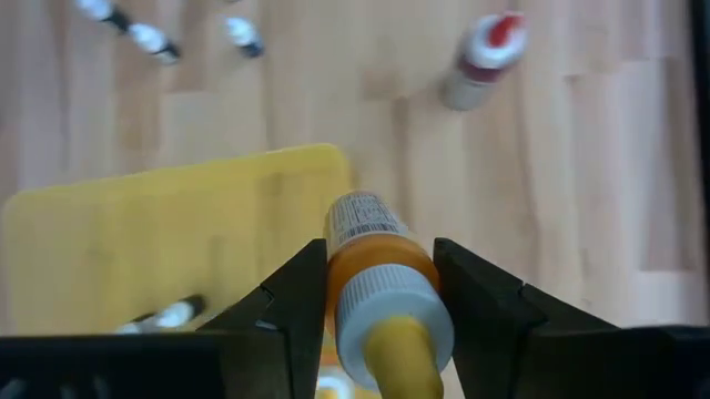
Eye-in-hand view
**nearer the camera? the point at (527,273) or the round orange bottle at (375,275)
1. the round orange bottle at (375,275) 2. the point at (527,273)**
1

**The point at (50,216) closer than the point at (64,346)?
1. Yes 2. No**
2

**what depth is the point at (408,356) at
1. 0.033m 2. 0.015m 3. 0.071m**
3

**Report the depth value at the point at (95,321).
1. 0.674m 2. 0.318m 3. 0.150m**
2

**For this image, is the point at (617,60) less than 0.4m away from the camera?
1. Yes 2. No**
1

